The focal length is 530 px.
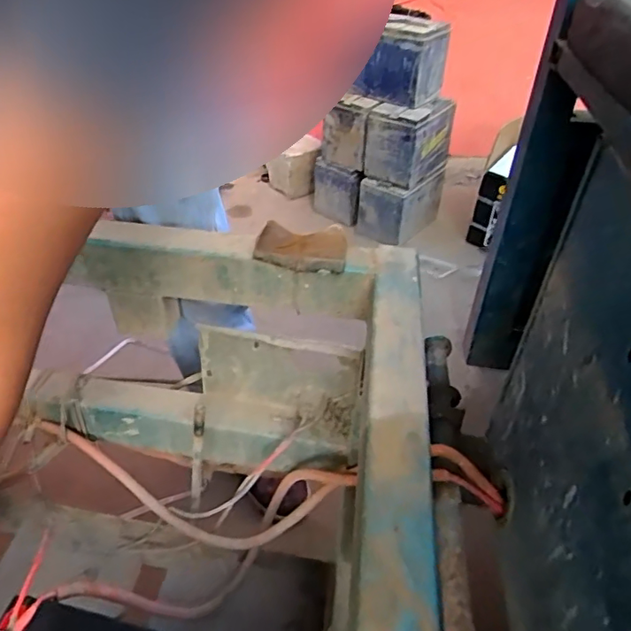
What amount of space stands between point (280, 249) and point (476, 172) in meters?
1.803

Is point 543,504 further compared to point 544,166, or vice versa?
point 544,166

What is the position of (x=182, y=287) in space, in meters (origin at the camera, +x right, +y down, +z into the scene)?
(-0.131, -0.028, 0.513)

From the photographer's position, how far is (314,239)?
19.91 inches

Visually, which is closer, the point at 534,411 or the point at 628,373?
the point at 628,373

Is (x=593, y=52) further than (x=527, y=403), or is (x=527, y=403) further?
(x=527, y=403)

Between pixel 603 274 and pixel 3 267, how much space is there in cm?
32.9

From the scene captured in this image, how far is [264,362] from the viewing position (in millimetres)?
524

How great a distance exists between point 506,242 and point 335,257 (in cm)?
22.4

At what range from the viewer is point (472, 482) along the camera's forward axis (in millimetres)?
475

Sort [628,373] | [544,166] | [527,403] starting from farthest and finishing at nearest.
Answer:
[544,166]
[527,403]
[628,373]

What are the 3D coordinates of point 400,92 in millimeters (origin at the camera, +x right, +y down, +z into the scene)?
(231, -610, 1423)

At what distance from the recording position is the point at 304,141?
175.7 centimetres

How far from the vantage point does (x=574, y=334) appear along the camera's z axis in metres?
0.354

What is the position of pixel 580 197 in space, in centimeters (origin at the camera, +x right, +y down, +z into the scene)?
(18.0, -8.1, 37.1)

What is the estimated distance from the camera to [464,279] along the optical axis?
1462 millimetres

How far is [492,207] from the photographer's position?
148.3cm

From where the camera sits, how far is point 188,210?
56.0 cm

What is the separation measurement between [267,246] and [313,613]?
0.366 m

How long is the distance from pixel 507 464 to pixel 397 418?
15.8cm

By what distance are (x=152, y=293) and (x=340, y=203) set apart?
1185 mm

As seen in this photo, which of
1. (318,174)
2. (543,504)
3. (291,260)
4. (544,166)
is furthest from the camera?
(318,174)

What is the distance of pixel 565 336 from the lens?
0.365 metres
